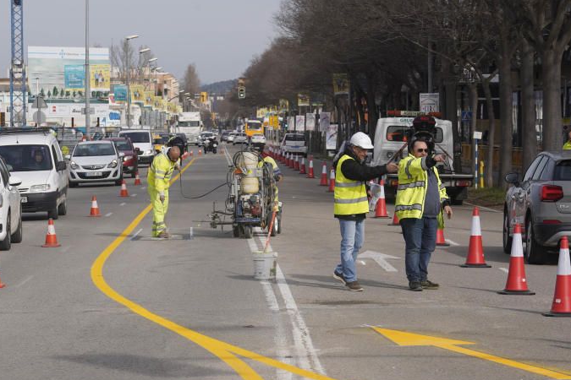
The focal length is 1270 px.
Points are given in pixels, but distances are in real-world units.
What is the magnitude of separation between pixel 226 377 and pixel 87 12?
5857cm

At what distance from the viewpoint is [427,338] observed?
11.4m

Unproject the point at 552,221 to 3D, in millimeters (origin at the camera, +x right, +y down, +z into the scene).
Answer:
(3677, 437, 17472)

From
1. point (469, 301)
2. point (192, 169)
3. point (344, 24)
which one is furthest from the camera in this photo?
point (192, 169)

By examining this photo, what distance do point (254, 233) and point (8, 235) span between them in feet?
16.1

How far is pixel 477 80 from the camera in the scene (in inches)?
1840

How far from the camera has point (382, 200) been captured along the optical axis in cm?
2876

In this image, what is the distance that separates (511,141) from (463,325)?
2704 centimetres

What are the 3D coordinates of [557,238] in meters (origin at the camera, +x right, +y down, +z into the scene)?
(3.75, 0.67, 17.48)

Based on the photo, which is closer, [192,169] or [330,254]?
[330,254]

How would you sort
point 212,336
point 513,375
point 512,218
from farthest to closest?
point 512,218
point 212,336
point 513,375

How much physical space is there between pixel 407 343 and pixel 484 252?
31.5 ft

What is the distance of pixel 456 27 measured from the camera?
42681mm

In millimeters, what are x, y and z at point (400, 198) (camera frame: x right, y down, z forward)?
(1352, 105, 14903)

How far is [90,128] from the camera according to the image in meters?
72.6

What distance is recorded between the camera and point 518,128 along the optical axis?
56.0 m

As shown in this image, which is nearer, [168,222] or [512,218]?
[512,218]

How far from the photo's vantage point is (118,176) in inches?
1752

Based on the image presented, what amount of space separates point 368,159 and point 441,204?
19.2 m

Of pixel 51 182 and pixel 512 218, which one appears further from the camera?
pixel 51 182

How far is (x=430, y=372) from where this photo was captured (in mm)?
9570

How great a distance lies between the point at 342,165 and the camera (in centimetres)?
1488

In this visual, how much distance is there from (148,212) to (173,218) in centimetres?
206
